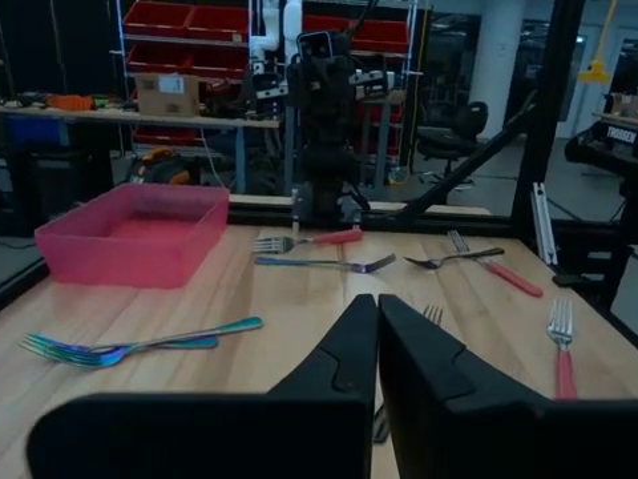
**Could you work out the distance between the surface at (379, 182) and the surface at (71, 159)?
(A) 40 cm
(B) 214 cm
(C) 122 cm
(D) 70 cm**
(B)

**If you measured from the camera, would the surface at (238, 248) or the surface at (71, 159) be closer?
(A) the surface at (71, 159)
(B) the surface at (238, 248)**
(B)

**From this vantage point, how far off is the surface at (69, 161)?
(A) 517 cm
(B) 1025 cm
(C) 261 cm
(D) 131 cm**
(C)

**Is the surface at (379, 182) nearer to the point the photo was taken from than the surface at (47, 165)?
(A) No
(B) Yes**
(A)

**how far away is the surface at (120, 75) from the camera in this shot
(A) 383 cm
(B) 678 cm**
(A)

**Estimate depth: the surface at (507, 143).
(A) 36 cm
(B) 143 cm
(C) 72 cm
(D) 18 cm**
(C)

